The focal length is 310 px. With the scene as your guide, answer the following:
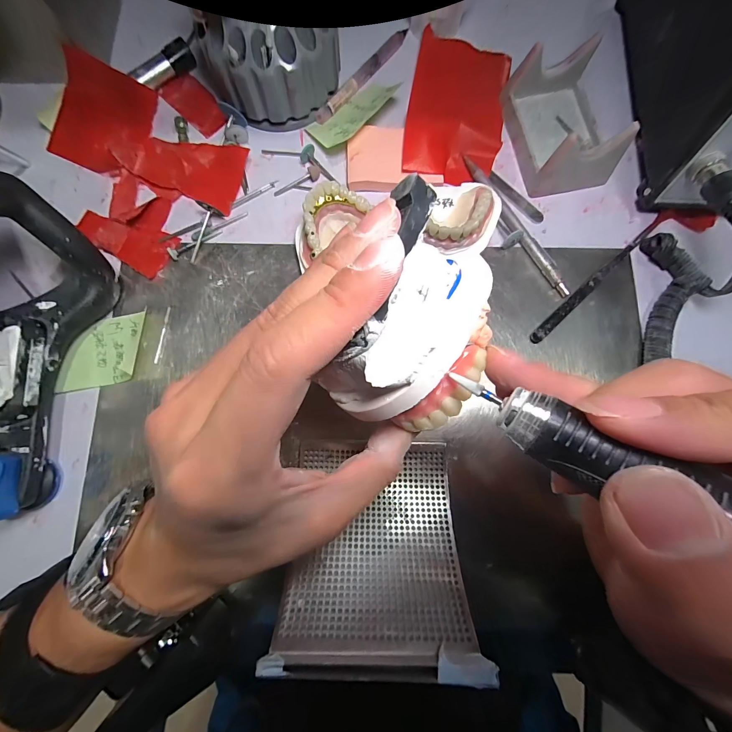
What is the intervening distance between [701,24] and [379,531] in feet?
1.27

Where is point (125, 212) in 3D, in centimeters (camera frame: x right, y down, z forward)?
(-19.0, -12.2, 24.6)

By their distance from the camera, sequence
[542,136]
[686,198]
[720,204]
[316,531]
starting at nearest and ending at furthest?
[316,531], [720,204], [686,198], [542,136]

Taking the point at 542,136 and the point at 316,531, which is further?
the point at 542,136

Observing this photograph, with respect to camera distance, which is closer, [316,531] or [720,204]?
[316,531]

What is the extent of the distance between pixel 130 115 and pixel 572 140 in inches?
13.52

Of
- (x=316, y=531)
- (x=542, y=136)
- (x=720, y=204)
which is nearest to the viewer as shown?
(x=316, y=531)

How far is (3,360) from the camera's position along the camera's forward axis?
0.602 ft

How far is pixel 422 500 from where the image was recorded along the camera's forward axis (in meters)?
0.20

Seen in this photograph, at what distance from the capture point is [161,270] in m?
0.24

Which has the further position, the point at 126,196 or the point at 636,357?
the point at 126,196

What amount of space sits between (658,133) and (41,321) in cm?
46.3

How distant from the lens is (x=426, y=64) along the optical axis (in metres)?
0.27

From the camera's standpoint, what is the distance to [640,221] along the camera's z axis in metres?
0.25

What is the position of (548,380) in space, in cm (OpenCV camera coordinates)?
(6.4, 0.5, 10.8)

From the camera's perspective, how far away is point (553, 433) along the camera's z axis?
8.5 cm

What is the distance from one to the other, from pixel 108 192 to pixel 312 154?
0.17 m

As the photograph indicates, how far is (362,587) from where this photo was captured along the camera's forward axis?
6.62 inches

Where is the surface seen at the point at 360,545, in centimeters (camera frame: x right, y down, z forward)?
(-0.3, 10.7, 18.4)

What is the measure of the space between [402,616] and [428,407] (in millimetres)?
119

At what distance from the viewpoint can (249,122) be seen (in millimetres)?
258

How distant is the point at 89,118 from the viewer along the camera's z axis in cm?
25.2

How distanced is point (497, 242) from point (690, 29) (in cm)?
17.6
